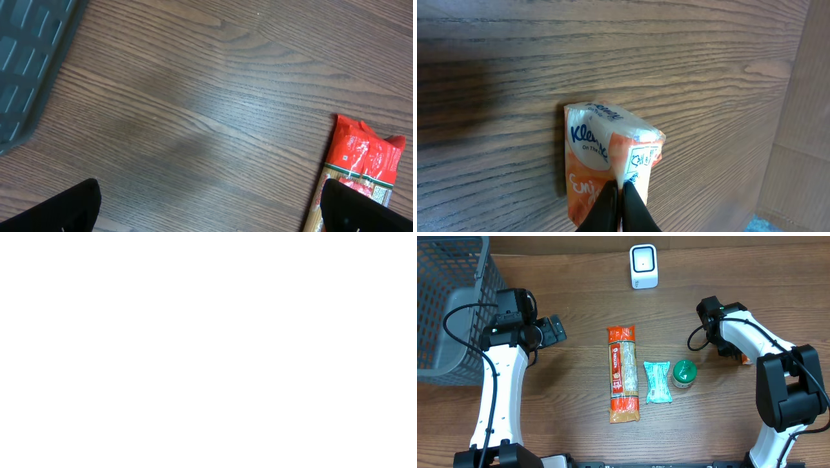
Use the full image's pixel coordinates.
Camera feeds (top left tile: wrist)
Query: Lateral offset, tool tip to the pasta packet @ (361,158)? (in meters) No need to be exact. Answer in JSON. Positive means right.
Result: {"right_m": 0.19}
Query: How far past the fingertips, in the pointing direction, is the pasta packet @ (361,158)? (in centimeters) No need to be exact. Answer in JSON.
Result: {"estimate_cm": 13}
